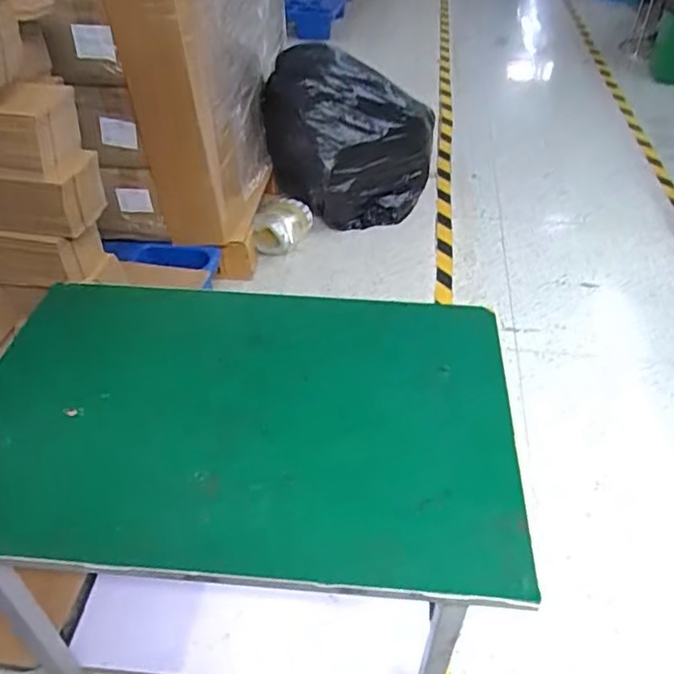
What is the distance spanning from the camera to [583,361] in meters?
1.449

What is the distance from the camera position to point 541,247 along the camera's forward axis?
1783mm

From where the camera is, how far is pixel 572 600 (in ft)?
3.291

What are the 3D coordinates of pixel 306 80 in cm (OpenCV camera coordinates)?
(-7.8, -65.7, 157.3)

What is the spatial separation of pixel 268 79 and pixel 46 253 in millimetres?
952

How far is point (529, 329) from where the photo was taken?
59.93 inches

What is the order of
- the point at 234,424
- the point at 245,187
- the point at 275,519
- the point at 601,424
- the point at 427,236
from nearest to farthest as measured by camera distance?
the point at 275,519 < the point at 234,424 < the point at 601,424 < the point at 245,187 < the point at 427,236

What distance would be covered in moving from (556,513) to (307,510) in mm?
729

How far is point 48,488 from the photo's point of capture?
0.605 m

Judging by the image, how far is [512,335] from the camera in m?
1.495

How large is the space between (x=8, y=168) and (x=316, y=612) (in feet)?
2.522

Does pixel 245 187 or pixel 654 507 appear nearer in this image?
pixel 654 507

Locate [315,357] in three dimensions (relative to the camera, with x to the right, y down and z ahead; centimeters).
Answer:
(-2.5, 2.4, 70.7)

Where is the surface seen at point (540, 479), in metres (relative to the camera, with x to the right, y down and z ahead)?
(0.393, 0.274, 1.183)

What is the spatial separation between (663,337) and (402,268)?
0.678m

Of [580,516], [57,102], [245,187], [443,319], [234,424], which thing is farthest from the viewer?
[245,187]

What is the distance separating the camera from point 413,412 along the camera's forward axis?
647 millimetres

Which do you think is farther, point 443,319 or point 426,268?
point 426,268

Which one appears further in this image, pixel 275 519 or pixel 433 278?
pixel 433 278

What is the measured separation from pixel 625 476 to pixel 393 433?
797 millimetres

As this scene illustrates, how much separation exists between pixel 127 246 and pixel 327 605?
1.092 metres

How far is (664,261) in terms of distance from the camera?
5.604ft

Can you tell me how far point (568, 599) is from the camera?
1004 mm
